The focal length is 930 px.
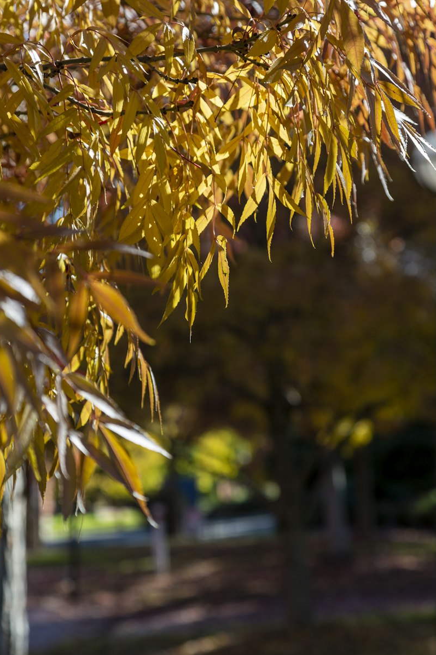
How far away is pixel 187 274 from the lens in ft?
7.05

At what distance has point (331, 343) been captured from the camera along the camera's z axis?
34.5ft

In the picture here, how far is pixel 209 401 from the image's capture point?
531 inches

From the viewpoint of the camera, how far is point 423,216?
431 inches

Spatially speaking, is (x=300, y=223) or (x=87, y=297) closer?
(x=87, y=297)

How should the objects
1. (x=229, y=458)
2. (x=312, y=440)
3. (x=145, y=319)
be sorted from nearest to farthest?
(x=145, y=319)
(x=312, y=440)
(x=229, y=458)

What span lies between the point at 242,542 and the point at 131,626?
8.70 meters

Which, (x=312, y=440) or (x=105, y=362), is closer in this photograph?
(x=105, y=362)

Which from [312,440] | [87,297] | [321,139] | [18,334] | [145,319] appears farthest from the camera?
[312,440]

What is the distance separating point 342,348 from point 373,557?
9.89 m

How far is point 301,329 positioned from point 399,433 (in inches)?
543

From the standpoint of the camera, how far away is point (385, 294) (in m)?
10.3

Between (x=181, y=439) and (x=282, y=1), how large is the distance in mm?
15968

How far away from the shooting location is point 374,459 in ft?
83.6

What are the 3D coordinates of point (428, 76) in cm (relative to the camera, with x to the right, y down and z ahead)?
(60, -72, 267)

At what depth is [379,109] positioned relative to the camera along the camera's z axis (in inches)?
80.7

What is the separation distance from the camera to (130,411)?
426 inches

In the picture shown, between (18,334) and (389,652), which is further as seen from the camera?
(389,652)

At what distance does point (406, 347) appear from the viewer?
10.8 m

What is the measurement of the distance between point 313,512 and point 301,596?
15129 millimetres

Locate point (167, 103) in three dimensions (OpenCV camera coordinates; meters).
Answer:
(-0.17, -0.73, 3.06)

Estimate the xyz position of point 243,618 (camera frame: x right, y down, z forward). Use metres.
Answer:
(0.40, 4.54, 14.37)

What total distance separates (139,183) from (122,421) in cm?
70
